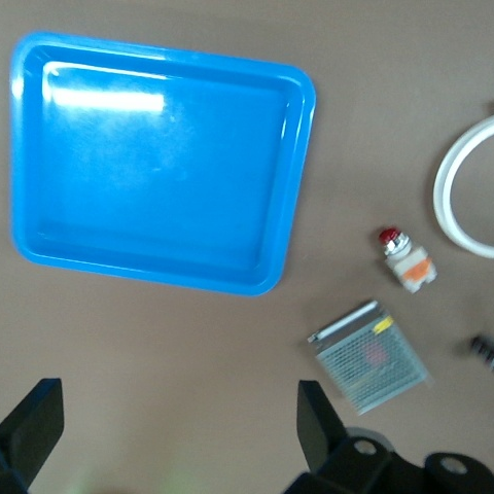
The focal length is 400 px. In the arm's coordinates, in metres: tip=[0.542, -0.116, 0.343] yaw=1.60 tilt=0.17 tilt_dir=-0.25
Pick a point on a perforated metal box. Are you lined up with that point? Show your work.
Perforated metal box: pixel (364, 352)
Going straight down, the gripper lands at: (209, 231)
Gap right in the image ≈ 0.194 m
Gap up in the image ≈ -0.151 m
Image right, in the arm's axes = (cos(yaw), sin(yaw)) = (cos(1.60), sin(1.60)) = (-0.029, 1.000)
Image up, in the arm's axes = (-sin(yaw), cos(yaw)) = (-1.000, -0.029)
Move = gap right × image right + gap up × image up = 0.194 × (-0.029, 1.000) + (-0.151) × (-1.000, -0.029) = (0.145, 0.198) m
New position = tip + move = (0.542, -0.116) + (0.145, 0.198) = (0.687, 0.082) m
Length of the move = √(0.145² + 0.198²) = 0.245 m
Lined up (within 0.02 m)? 0.245 ≥ 0.02, so no
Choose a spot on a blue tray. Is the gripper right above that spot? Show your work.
Blue tray: pixel (159, 156)
Going straight down, the gripper lands at: (209, 231)
Gap right in the image ≈ -0.059 m
Gap up in the image ≈ 0.093 m
Image right, in the arm's axes = (cos(yaw), sin(yaw)) = (cos(1.60), sin(1.60)) = (-0.029, 1.000)
Image up, in the arm's axes = (-sin(yaw), cos(yaw)) = (-1.000, -0.029)
Move = gap right × image right + gap up × image up = -0.059 × (-0.029, 1.000) + 0.093 × (-1.000, -0.029) = (-0.091, -0.062) m
New position = tip + move = (0.542, -0.116) + (-0.091, -0.062) = (0.451, -0.178) m
Length of the move = √((-0.091)² + (-0.062)²) = 0.110 m
Lined up (within 0.02 m)? 0.110 ≥ 0.02, so no
